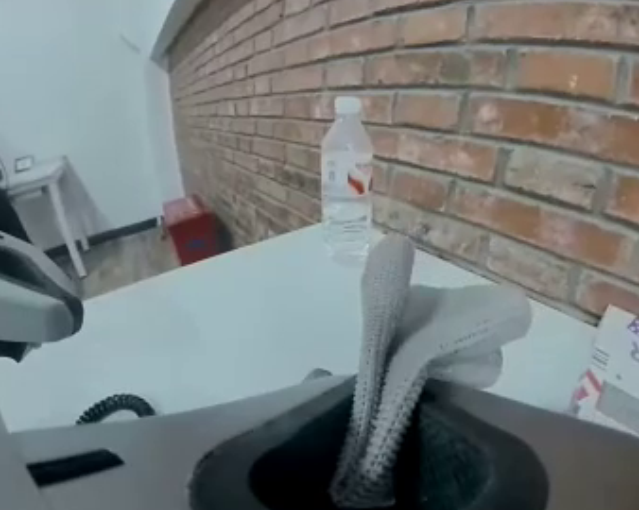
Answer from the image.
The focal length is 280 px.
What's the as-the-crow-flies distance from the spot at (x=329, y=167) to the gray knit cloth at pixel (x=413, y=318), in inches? approx. 11.3 in
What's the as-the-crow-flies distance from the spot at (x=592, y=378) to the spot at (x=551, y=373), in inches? approx. 2.1 in
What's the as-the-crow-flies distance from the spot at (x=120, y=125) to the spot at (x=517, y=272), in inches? approx. 111.6 in
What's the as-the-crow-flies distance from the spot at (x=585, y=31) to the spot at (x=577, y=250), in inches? approx. 9.5 in
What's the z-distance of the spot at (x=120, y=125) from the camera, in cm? approx. 208.0 cm
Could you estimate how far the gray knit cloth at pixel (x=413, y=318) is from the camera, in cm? approx. 10.2 cm
